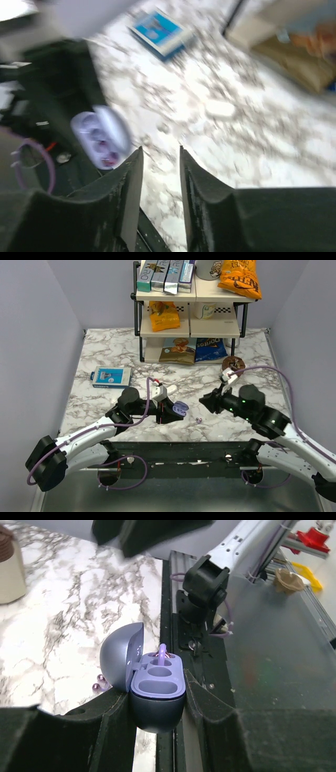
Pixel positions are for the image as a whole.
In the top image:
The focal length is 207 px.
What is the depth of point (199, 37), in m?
0.532
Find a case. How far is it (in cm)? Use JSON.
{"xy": [101, 135], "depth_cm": 20.0}
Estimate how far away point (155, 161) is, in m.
0.423
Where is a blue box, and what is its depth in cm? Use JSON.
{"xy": [159, 32], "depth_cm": 53.4}
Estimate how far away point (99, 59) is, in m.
0.583
